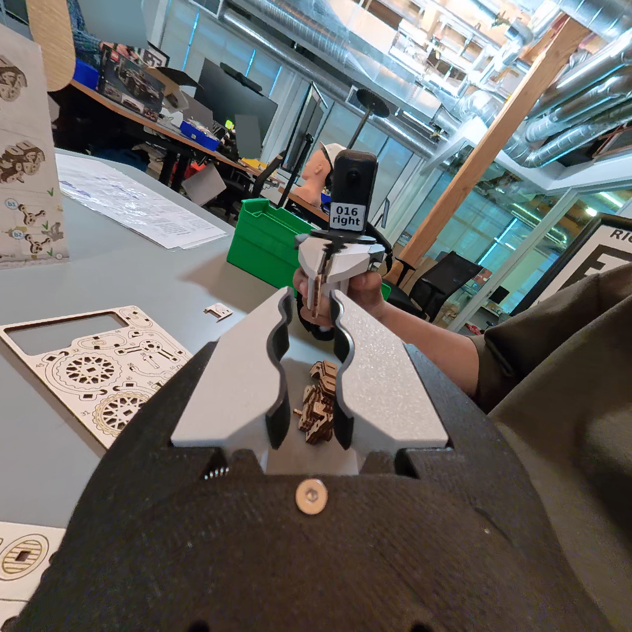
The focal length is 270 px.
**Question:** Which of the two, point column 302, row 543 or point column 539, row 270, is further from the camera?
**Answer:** point column 539, row 270

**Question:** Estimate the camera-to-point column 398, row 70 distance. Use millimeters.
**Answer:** 3787 millimetres

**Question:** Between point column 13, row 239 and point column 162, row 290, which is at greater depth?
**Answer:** point column 162, row 290

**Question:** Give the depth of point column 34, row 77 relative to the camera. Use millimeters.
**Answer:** 199 millimetres

